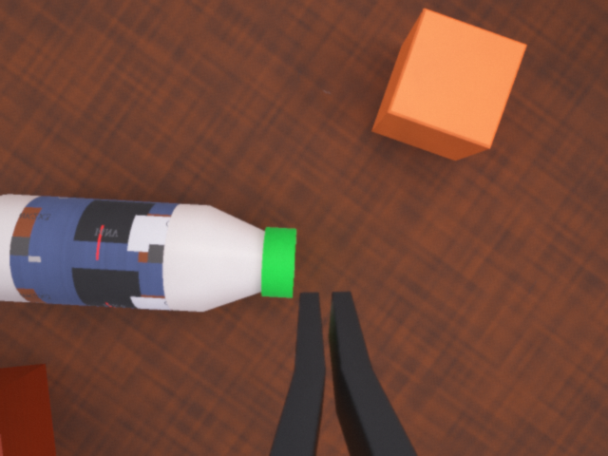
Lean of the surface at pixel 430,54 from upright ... 90 degrees
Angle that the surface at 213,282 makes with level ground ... 31 degrees
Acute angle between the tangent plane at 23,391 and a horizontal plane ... 90 degrees
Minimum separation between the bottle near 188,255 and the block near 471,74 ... 2.3 inches
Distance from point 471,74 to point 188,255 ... 5.1 inches
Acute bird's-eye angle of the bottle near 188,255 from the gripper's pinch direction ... 4 degrees
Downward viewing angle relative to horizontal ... 88 degrees
